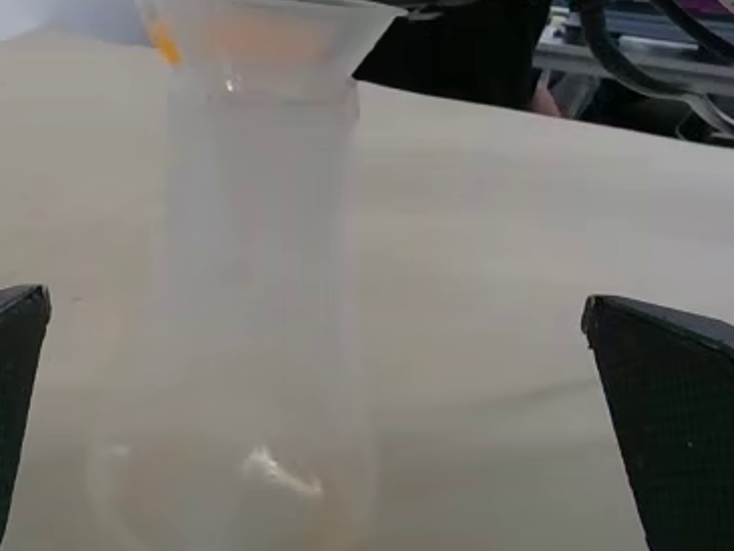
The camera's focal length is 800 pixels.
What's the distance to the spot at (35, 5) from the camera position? 82.9 centimeters
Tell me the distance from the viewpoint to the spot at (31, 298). 9.2 centimeters
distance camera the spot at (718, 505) 7.9 centimeters
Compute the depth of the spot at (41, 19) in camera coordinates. 84.4 centimeters
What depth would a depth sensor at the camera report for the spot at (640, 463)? 9.3 centimeters
